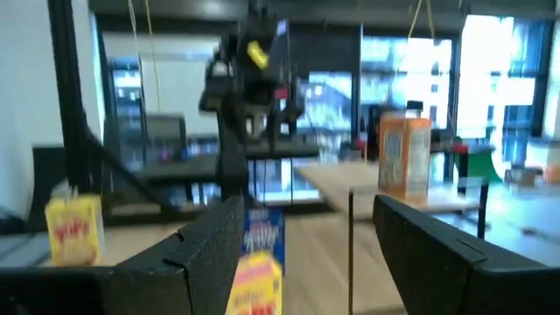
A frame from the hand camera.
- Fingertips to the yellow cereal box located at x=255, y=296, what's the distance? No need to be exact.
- 0.21 meters
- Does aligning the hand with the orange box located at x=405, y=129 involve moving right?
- Yep
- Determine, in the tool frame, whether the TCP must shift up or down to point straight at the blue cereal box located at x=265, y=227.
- Down
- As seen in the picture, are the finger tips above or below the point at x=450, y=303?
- Above
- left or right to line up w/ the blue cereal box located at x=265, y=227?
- Left
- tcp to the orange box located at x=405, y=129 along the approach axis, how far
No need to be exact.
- 0.31 meters
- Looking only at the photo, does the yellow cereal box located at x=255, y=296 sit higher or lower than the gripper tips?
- Lower
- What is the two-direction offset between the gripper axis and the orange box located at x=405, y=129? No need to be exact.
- 0.16 meters to the right and 0.05 meters down
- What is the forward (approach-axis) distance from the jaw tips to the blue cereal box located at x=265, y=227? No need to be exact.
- 0.27 meters
